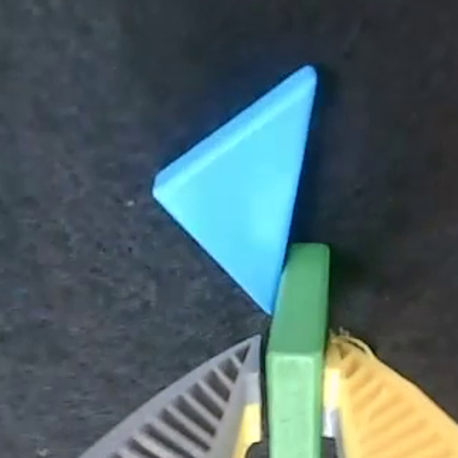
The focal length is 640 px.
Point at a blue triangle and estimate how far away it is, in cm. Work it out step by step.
Position in the image: (230, 190)
Opposite edges: (168, 167), (296, 191)
Apparent size = sqrt((296 - 168)**2 + (191 - 167)**2) = 130 px
Actual size ~ 2.5 cm
Distance from the camera = focal length * actual size / apparent size = 640 * 2.5 / 130 = 12.3 cm
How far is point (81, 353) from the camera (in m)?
0.142
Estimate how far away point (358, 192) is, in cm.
12.7
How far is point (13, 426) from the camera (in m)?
0.151
